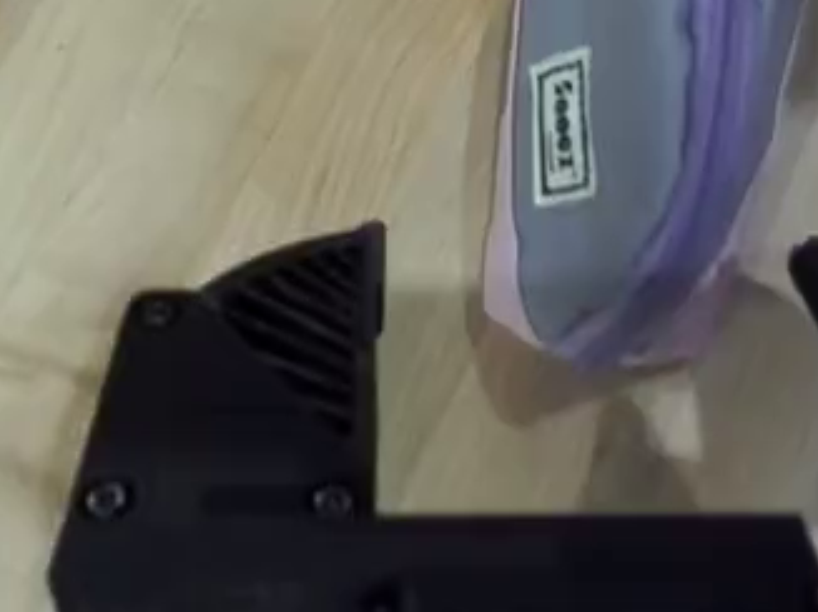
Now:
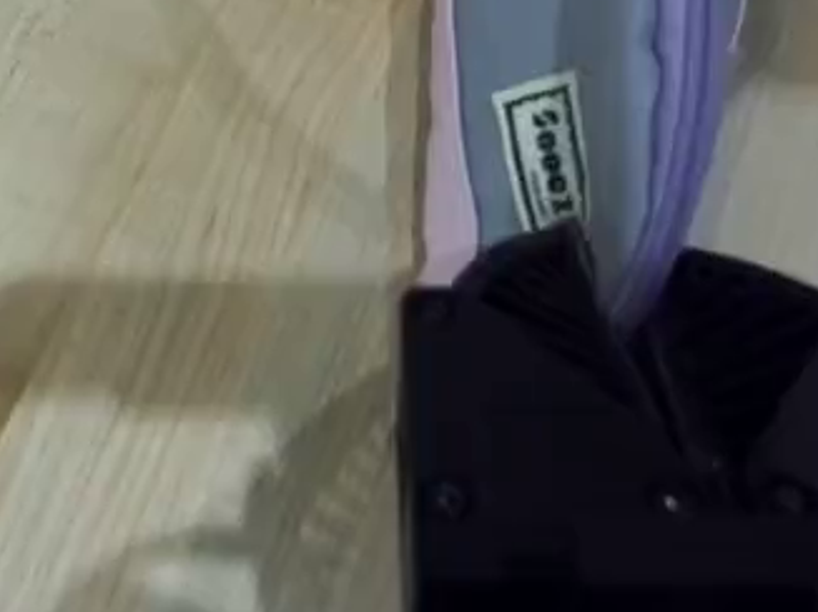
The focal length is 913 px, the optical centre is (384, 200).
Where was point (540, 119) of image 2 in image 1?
[560, 88]
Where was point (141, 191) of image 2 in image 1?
[270, 150]
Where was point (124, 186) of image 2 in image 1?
[257, 146]
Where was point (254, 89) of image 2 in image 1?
[364, 68]
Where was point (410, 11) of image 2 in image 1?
[501, 1]
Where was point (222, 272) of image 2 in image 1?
[330, 218]
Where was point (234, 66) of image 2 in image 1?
[349, 49]
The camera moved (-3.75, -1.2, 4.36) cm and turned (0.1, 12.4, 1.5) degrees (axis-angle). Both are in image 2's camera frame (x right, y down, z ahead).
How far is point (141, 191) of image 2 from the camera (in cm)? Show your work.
In image 1: (270, 150)
Lens distortion: small
With the camera's turn undone = (270, 150) rotated by (-0.1, -12.4, -1.5) degrees = (59, 155)
Parallax in x = 59 - 141 = -82 px
Pixels from centre = 59 - 384 = -325 px
Depth = (focal length * move right - pixels from centre * move ahead) / parallax = (913 * (-3.75) - (-325) * 4.36) / (-82) = (-3423.75 - (-1417)) / (-82) = -2006.75 / (-82) = 24.5 cm
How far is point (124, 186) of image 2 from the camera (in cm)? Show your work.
In image 1: (257, 146)
Lens distortion: small
With the camera's turn undone = (257, 146) rotated by (-0.1, -12.4, -1.5) degrees = (45, 151)
Parallax in x = 45 - 124 = -79 px
Pixels from centre = 45 - 384 = -339 px
Depth = (focal length * move right - pixels from centre * move ahead) / parallax = (913 * (-3.75) - (-339) * 4.36) / (-79) = (-3423.75 - (-1478.04)) / (-79) = -1945.71 / (-79) = 24.6 cm
